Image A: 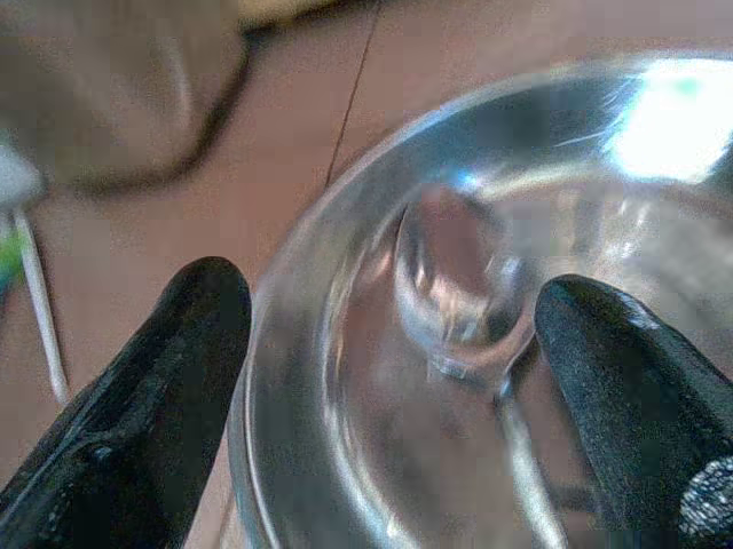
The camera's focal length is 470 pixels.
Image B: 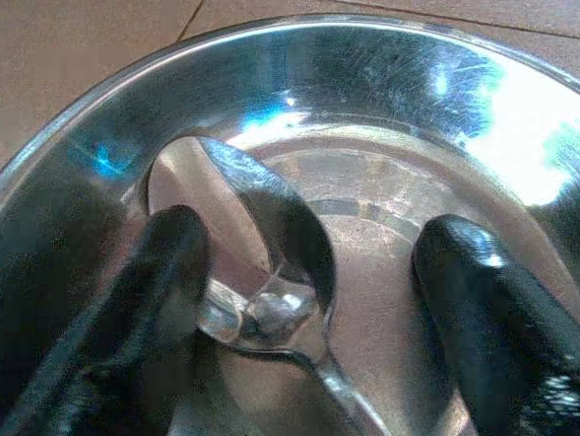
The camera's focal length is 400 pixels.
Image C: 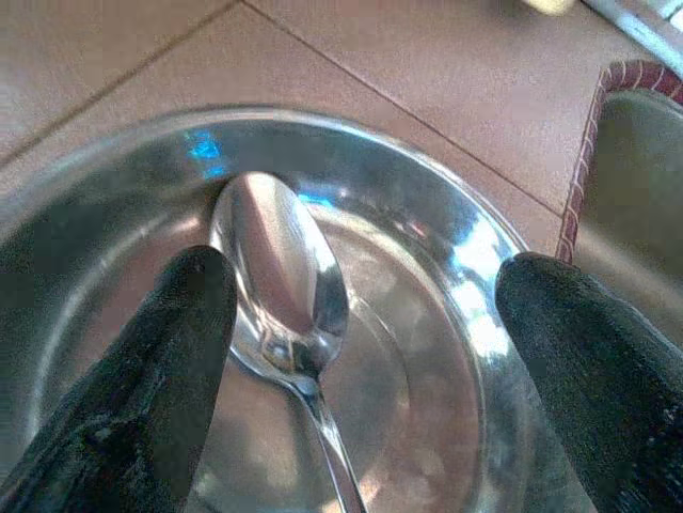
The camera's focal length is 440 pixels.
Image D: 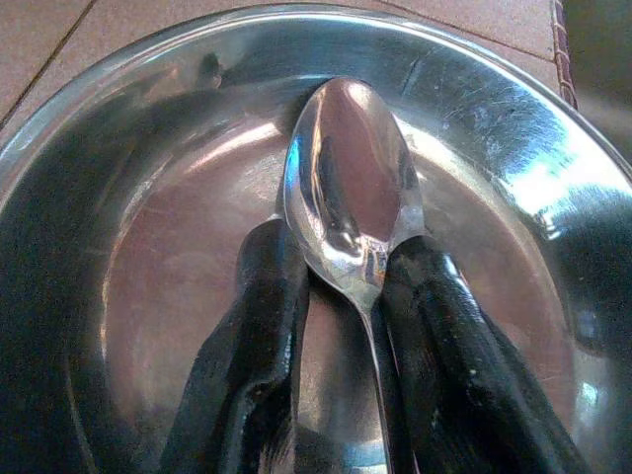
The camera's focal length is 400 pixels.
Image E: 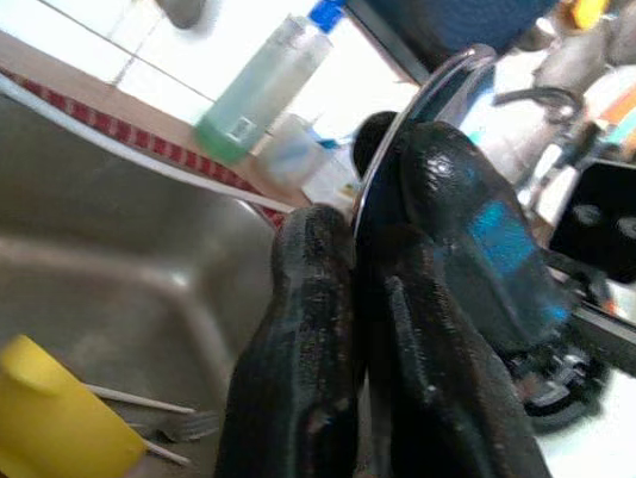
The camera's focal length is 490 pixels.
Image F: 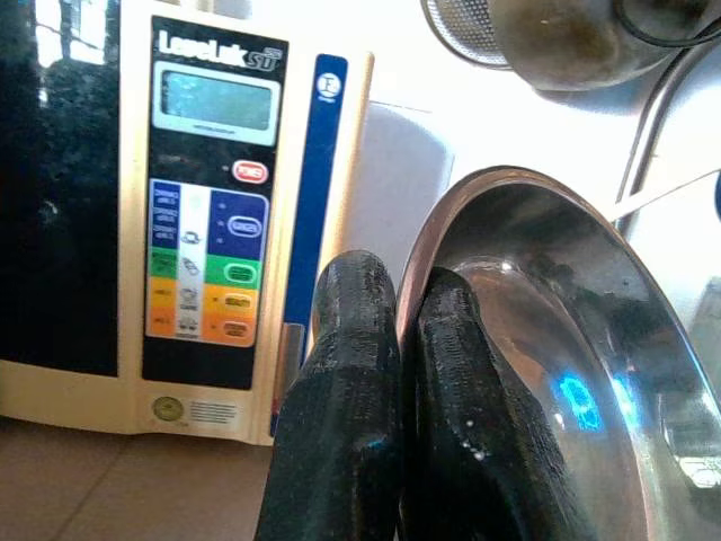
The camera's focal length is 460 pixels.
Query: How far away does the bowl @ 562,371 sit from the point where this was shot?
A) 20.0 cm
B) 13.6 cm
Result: A)
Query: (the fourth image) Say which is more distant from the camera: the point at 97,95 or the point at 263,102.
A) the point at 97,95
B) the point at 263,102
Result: B)
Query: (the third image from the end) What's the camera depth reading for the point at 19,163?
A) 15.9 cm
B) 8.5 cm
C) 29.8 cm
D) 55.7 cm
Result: B)
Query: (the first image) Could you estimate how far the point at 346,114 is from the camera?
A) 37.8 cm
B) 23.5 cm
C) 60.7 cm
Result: B)
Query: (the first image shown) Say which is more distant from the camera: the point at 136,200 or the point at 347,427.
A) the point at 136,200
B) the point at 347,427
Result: A)
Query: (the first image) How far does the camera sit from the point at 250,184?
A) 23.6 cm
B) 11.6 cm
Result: A)
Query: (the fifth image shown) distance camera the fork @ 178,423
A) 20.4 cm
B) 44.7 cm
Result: B)
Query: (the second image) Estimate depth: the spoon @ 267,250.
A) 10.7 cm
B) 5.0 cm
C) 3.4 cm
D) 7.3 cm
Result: A)
